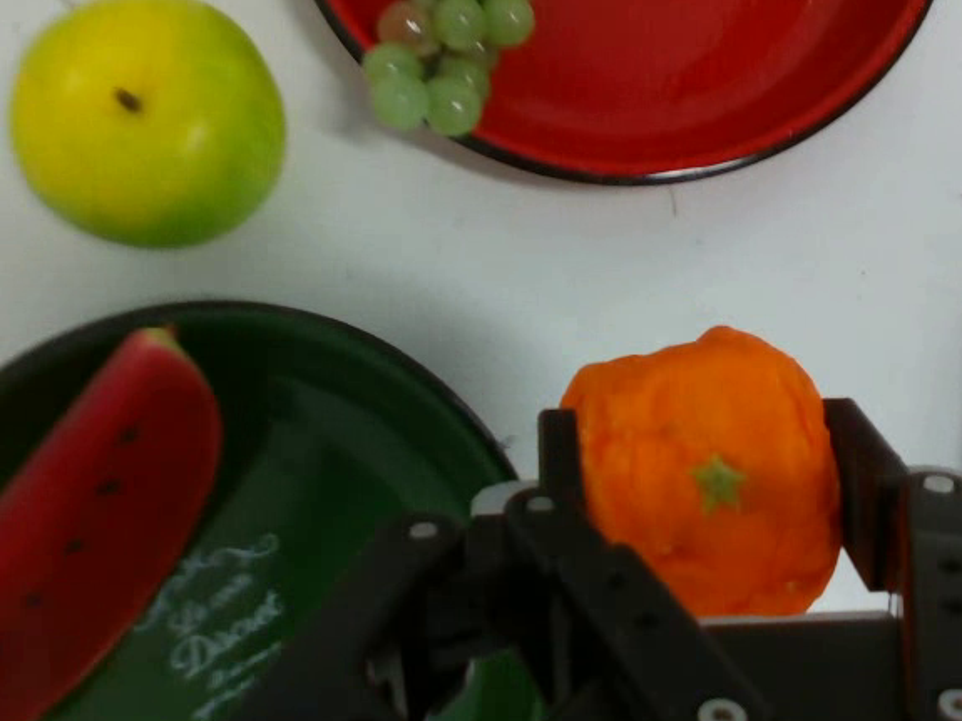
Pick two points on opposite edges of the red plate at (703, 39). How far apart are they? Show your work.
Real span: about 13.7 cm
Edge pixels: (502, 61), (894, 61)
Apparent span = 894 - 502 = 392 px
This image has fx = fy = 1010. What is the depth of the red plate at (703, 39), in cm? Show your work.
Depth = focal length * real span / apparent span = 1010 * 13.7 / 392 = 35.3 cm
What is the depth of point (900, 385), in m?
0.374
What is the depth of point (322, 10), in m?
0.347
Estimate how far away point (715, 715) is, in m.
0.093
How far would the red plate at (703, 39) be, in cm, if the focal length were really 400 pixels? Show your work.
Depth = focal length * real span / apparent span = 400 * 13.7 / 392 = 14.0 cm
